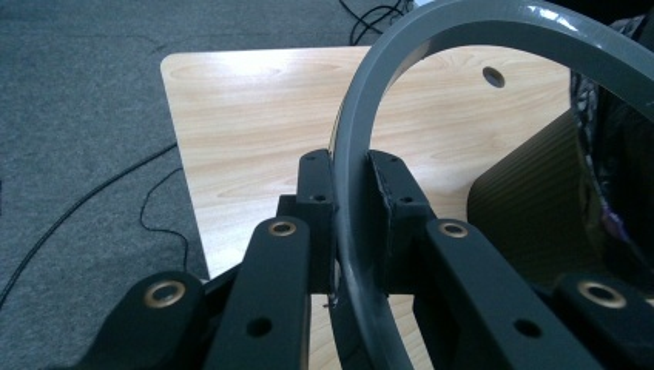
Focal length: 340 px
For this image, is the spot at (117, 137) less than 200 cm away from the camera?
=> yes
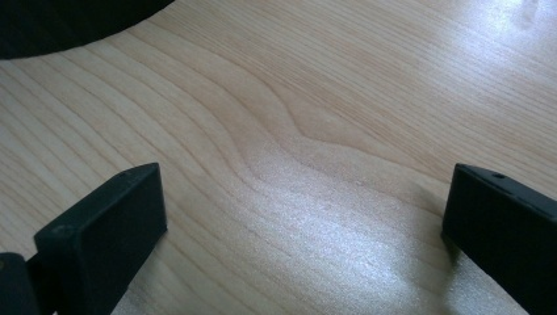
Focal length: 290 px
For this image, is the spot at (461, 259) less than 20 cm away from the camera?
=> yes
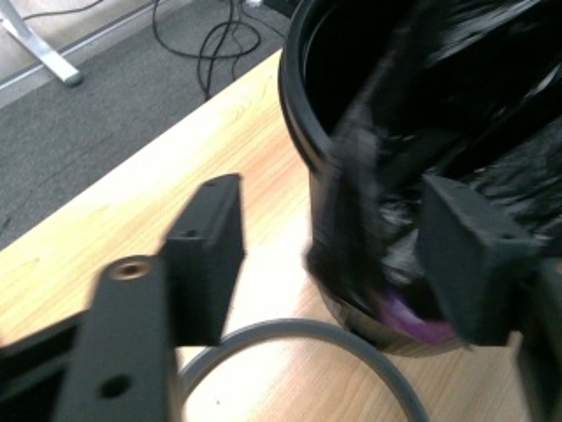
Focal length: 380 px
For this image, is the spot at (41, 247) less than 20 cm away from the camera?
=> no
